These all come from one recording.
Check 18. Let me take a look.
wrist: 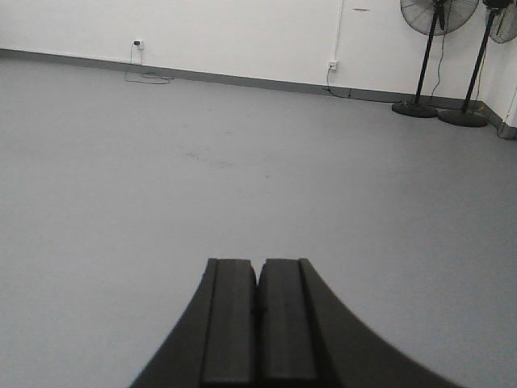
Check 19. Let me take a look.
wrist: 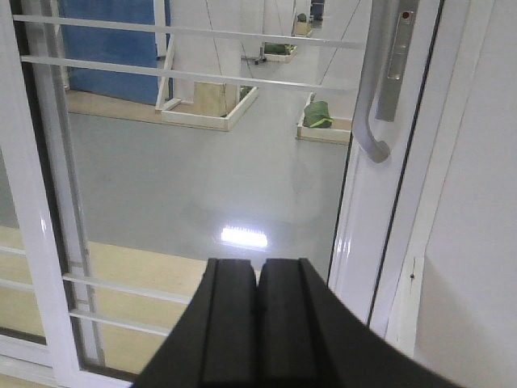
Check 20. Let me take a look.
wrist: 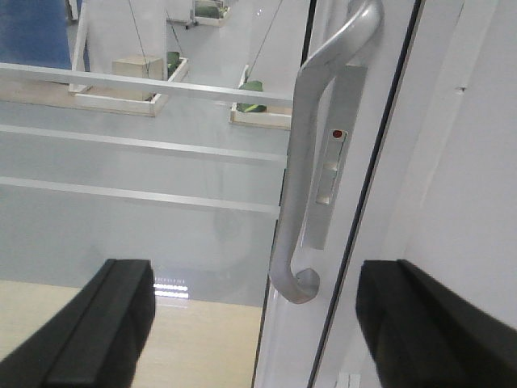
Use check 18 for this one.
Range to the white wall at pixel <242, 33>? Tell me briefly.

Looks like 405 centimeters.

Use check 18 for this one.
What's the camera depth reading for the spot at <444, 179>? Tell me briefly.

239 centimeters, roughly.

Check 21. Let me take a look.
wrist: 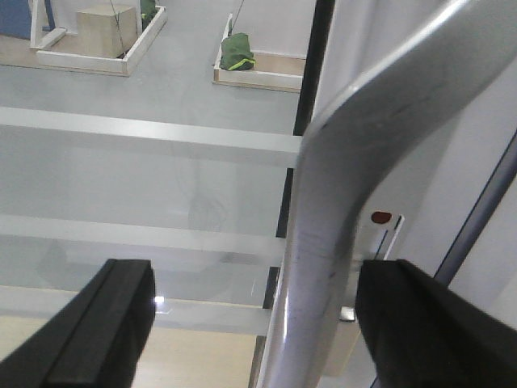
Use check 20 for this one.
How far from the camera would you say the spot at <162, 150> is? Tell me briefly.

Roughly 42 centimeters from the viewpoint.

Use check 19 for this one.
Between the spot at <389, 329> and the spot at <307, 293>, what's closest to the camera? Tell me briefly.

Should be the spot at <307, 293>.

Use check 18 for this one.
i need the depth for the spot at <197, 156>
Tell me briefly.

248 centimeters from the camera.

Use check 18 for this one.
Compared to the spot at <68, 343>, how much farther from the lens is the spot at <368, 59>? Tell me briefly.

Around 267 centimeters, I think.

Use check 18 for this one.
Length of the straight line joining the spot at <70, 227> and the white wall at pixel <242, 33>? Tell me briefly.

approx 294 centimeters

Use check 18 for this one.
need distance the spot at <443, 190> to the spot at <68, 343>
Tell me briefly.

The distance is about 197 centimeters.

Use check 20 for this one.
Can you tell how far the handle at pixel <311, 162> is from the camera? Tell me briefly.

The camera is 36 centimeters from the handle at pixel <311, 162>.

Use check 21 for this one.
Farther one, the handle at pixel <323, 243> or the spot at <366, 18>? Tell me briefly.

The spot at <366, 18>, it's more distant.

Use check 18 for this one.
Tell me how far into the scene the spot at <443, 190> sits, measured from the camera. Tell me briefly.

The camera is 227 centimeters from the spot at <443, 190>.

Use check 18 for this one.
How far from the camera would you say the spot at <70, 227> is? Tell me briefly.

Roughly 172 centimeters.

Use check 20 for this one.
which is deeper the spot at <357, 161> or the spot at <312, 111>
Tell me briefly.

The spot at <357, 161> is the more distant one.

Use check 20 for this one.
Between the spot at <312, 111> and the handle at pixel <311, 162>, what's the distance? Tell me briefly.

Straight line: 5 centimeters.

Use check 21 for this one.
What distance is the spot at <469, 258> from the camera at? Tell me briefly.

Roughly 20 centimeters.

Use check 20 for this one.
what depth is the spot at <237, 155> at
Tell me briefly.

About 42 centimeters from the camera.

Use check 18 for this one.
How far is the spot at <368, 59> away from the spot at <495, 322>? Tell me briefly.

It's about 298 centimeters.

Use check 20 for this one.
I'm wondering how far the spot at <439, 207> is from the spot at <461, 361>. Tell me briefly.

Best guess: 39 centimeters.

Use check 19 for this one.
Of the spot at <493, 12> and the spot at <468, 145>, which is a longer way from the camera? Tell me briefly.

Farther: the spot at <468, 145>

